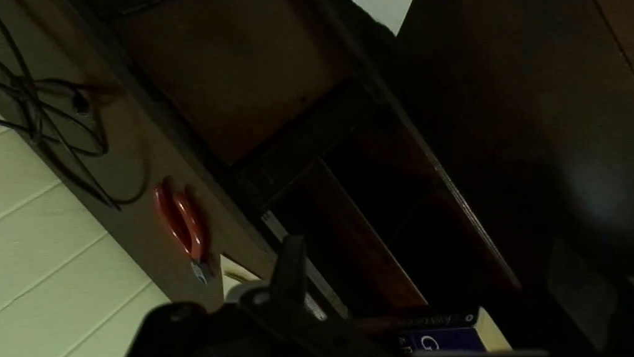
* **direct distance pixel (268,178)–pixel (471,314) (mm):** 245
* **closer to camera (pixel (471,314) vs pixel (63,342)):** pixel (471,314)
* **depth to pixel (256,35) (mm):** 481
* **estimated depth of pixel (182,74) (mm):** 411
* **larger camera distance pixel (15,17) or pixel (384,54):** pixel (384,54)
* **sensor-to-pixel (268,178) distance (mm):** 428
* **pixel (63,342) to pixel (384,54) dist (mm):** 482
